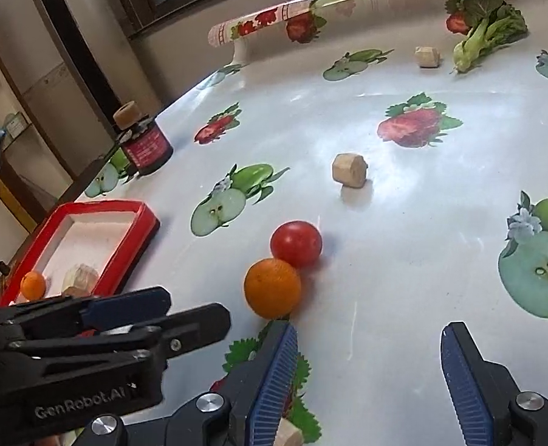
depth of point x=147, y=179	47 centimeters
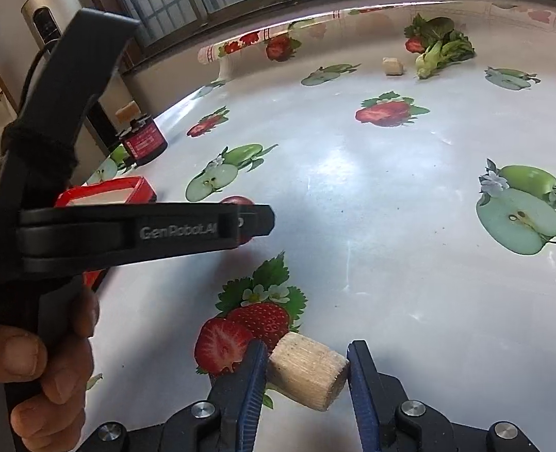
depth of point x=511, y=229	15 centimeters
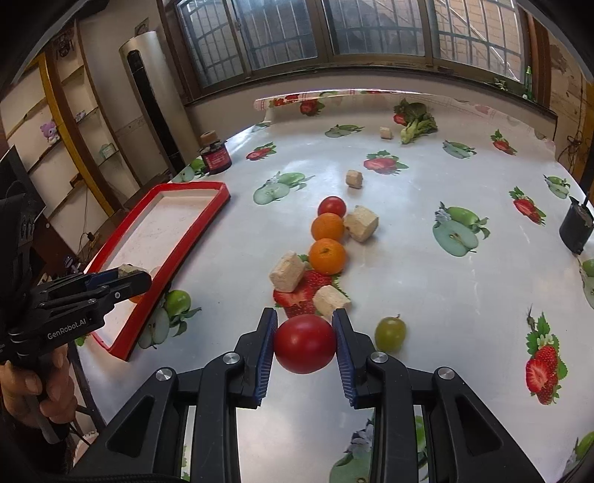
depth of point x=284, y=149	45 centimeters
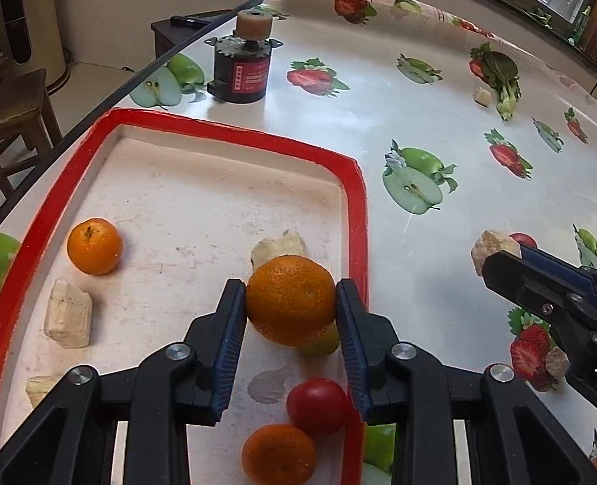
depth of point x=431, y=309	22 centimeters
